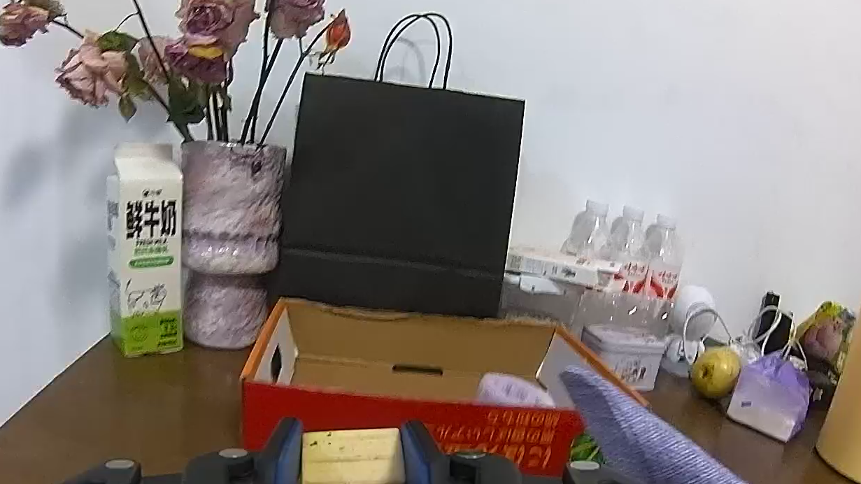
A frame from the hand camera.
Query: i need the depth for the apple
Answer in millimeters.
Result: 548
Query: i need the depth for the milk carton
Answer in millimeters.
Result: 524
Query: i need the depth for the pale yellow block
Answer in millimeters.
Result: 134
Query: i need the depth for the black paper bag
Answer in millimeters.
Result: 560
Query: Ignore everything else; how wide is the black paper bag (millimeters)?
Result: 245
